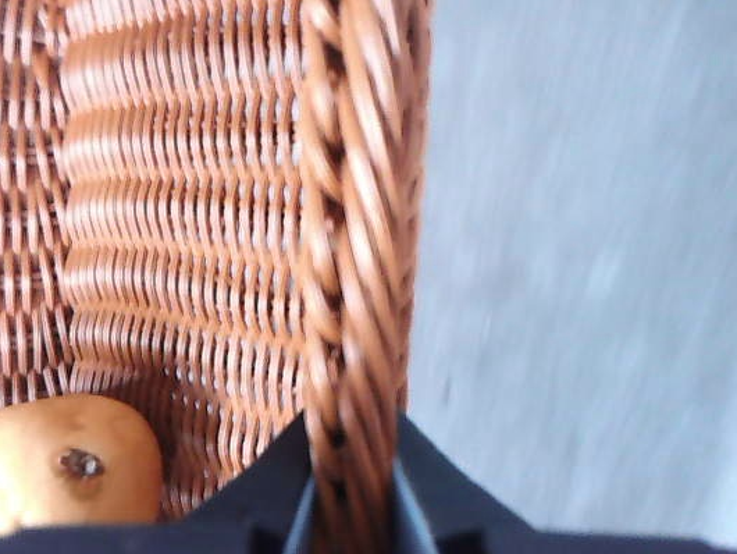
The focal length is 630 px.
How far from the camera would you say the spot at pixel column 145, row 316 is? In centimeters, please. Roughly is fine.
Around 20 cm
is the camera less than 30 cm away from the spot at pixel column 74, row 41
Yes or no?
Yes
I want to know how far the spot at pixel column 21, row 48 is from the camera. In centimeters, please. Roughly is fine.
Around 22 cm
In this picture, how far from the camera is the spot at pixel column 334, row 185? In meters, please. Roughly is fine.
Around 0.10 m
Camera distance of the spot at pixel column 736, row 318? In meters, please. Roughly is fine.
Around 0.25 m
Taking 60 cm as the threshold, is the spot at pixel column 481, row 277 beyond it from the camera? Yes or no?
No
